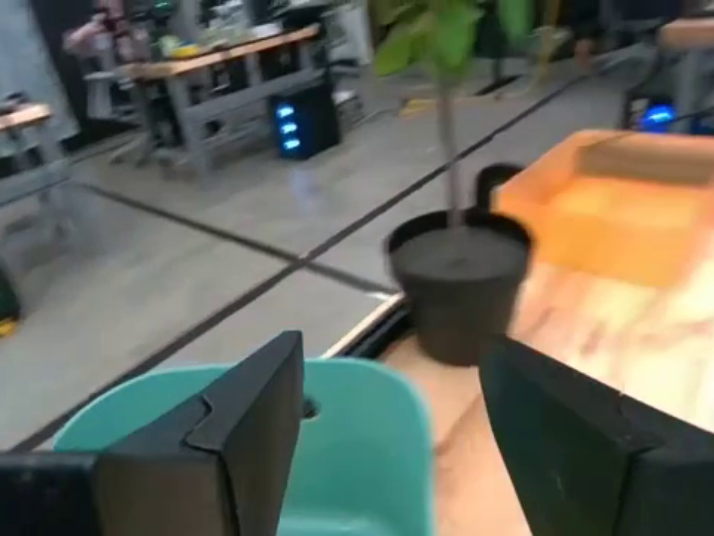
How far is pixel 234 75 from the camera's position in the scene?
3.577 meters

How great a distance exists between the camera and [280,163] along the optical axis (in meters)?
3.835

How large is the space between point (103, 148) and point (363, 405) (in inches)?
214.38

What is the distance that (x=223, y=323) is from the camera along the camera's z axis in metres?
2.027

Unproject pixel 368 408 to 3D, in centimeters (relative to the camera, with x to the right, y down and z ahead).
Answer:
(0.6, 7.4, 25.5)

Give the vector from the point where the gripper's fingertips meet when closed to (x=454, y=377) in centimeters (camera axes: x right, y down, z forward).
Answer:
(7.0, 7.0, 28.5)

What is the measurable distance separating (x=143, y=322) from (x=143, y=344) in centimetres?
17.8

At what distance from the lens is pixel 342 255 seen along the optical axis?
239.8 centimetres

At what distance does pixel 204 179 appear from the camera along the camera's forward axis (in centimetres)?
371.8

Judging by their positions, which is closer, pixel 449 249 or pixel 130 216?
pixel 449 249

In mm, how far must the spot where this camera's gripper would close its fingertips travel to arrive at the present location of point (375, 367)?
140

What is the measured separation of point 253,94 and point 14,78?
1.954 meters

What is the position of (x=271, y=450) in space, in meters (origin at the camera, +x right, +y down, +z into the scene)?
(-0.014, 0.030, 0.078)

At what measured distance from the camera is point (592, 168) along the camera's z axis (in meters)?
0.688

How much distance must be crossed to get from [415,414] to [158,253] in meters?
2.740

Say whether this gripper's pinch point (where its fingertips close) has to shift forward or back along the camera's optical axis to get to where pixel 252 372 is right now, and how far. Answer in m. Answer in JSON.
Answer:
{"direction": "back", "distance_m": 0.027}

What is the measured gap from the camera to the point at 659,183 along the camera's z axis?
2.079 feet

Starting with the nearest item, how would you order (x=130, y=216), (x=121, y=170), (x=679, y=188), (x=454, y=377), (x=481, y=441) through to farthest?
(x=481, y=441) < (x=454, y=377) < (x=679, y=188) < (x=130, y=216) < (x=121, y=170)

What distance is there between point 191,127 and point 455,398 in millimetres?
3339

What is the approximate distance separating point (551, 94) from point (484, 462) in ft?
14.213

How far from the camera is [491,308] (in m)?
0.363

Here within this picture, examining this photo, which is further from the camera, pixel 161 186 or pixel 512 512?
pixel 161 186

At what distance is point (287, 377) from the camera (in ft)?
0.282

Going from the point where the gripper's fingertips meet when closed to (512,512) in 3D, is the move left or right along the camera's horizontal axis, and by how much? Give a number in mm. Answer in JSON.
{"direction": "right", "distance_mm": 85}

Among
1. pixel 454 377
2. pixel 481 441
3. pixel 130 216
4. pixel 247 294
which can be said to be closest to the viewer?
pixel 481 441

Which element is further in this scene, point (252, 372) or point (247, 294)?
point (247, 294)

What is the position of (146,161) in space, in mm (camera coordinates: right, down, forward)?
(-1948, -982, 4436)
